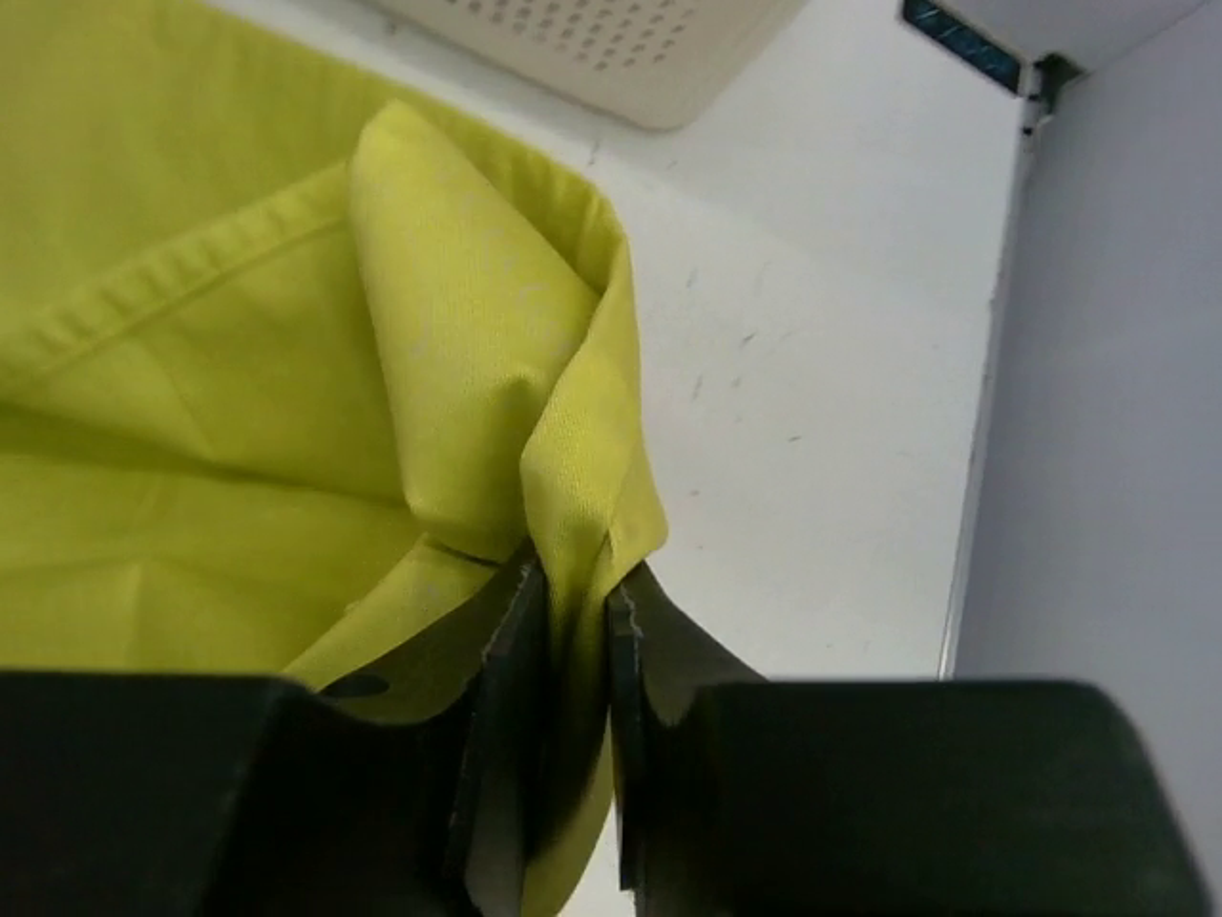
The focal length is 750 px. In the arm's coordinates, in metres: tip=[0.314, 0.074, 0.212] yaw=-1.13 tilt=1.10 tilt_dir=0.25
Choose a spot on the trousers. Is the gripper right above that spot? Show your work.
Trousers: at (459, 344)
Going straight down, the gripper lands at: (441, 581)
Error right in the image ≈ -0.026 m, after correcting for the viewing angle (in raw pixels, the point is right of the landing spot)
Error up in the image ≈ 0.041 m
Image right, in the arm's axes = (cos(yaw), sin(yaw)) = (cos(-1.13), sin(-1.13)) = (0.427, -0.904)
Image up, in the arm's axes = (-sin(yaw), cos(yaw)) = (0.904, 0.427)
Move = error right × image right + error up × image up = -0.026 × (0.427, -0.904) + 0.041 × (0.904, 0.427) = (0.026, 0.041) m
Target = tip + move = (0.314, 0.074) + (0.026, 0.041) = (0.340, 0.115) m
Distance to move = √(0.026² + 0.041²) = 0.049 m
Lined up (within 0.02 m)? 0.049 ≥ 0.02, so no
